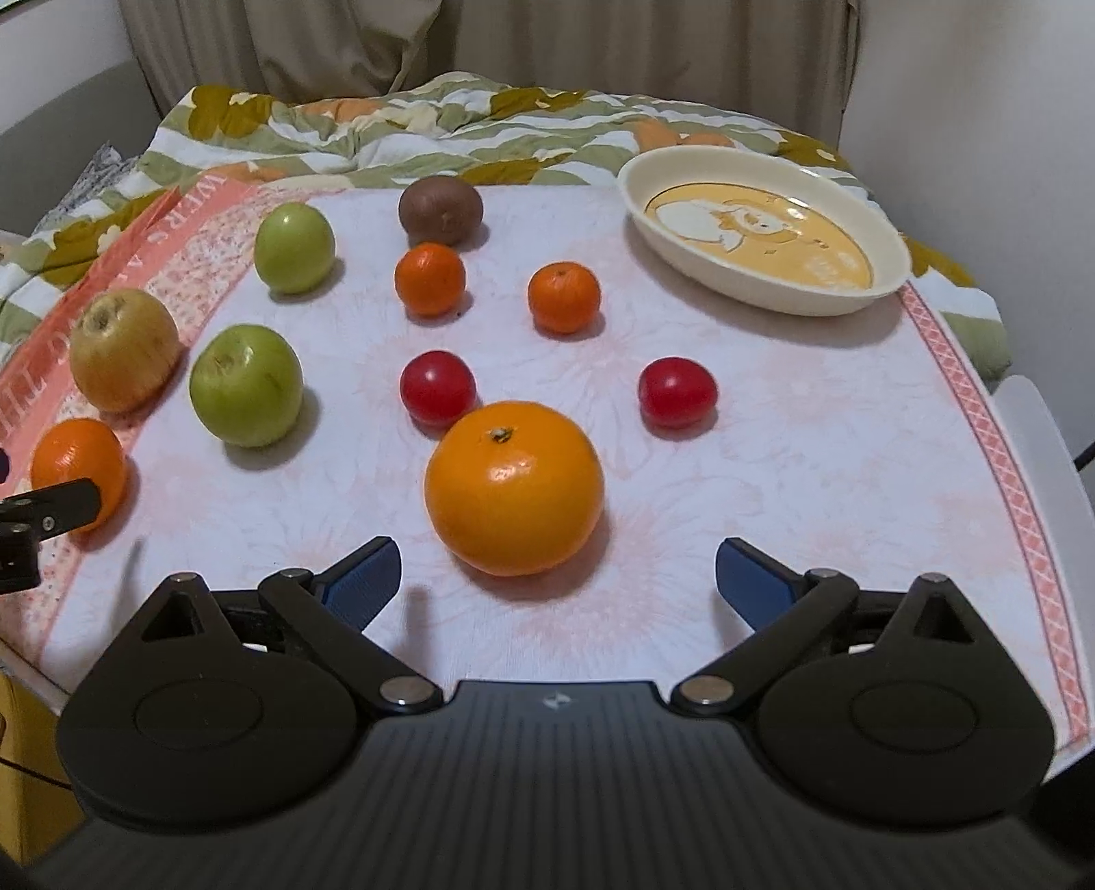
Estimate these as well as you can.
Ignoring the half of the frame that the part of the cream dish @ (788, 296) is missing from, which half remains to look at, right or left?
right
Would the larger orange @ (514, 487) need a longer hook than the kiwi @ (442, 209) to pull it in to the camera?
no
